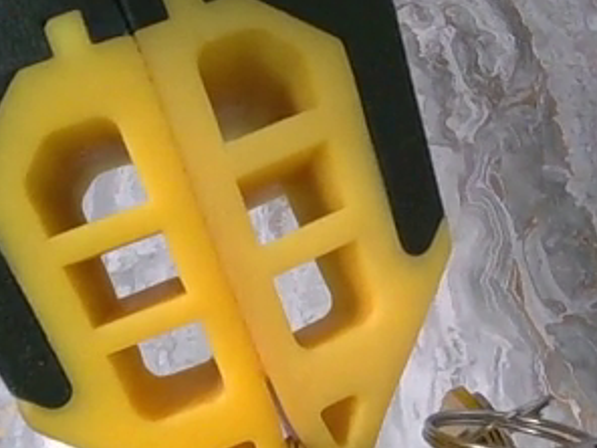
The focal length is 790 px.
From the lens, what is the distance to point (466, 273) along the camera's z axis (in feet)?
1.179

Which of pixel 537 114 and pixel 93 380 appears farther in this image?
pixel 537 114

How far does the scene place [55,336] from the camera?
8.0 cm

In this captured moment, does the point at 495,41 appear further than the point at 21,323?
Yes

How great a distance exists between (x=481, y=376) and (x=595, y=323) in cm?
5.6

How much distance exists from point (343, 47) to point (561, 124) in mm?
336

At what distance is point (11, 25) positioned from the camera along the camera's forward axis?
0.238ft

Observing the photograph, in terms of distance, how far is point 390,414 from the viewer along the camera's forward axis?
0.334m

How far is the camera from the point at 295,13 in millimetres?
78

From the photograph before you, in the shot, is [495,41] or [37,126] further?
[495,41]

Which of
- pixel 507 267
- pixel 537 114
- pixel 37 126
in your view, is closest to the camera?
pixel 37 126

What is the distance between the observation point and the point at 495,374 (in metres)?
0.336

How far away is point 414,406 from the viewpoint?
334 mm

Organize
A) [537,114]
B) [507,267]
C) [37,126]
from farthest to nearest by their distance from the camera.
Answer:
1. [537,114]
2. [507,267]
3. [37,126]

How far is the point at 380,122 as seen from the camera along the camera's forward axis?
8.3 cm

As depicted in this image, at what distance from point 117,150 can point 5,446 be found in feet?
1.013

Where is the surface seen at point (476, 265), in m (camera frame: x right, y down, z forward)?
(0.082, 0.019, 0.361)

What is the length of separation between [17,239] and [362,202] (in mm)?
36

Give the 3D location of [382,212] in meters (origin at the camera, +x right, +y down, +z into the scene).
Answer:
(0.009, -0.001, 0.086)

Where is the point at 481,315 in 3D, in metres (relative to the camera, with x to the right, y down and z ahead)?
(0.081, 0.041, 0.349)

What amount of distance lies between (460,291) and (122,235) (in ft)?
0.960

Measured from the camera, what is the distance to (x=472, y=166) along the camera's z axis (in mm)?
386
